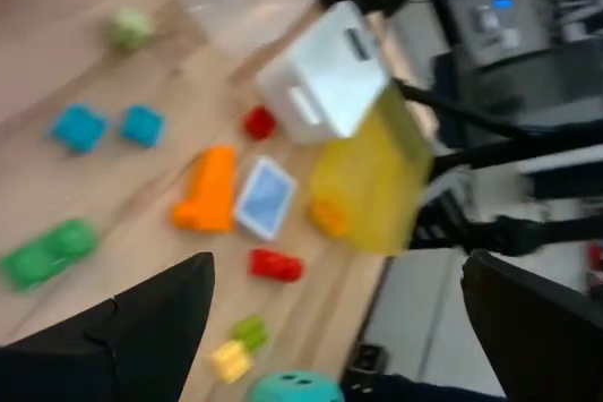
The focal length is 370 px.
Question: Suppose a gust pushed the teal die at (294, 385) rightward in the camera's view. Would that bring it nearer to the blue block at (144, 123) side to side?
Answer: No.

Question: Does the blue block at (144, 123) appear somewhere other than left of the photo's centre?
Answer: No.

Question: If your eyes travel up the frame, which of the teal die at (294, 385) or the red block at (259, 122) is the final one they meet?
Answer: The red block.

